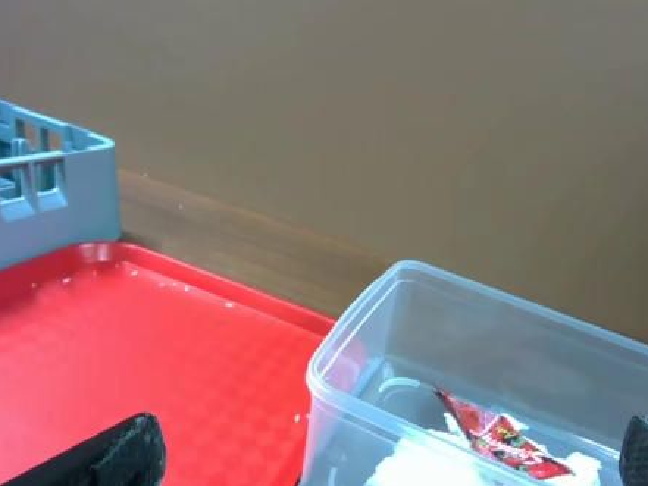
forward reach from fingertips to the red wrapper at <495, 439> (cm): 16.5
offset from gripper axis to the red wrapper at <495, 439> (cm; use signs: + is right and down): (6.7, 16.5)
